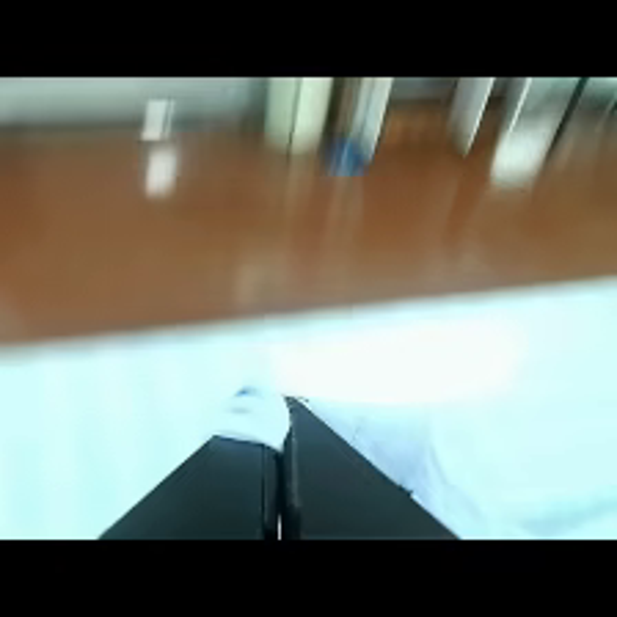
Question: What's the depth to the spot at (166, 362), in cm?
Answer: 84.9 centimetres

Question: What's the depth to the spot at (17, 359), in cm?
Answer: 81.9 centimetres

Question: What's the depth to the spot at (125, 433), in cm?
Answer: 76.6 centimetres

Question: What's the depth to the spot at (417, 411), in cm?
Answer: 84.9 centimetres

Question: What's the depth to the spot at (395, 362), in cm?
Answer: 90.3 centimetres

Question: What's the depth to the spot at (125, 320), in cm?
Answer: 91.3 centimetres

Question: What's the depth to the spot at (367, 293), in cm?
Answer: 103.2 centimetres

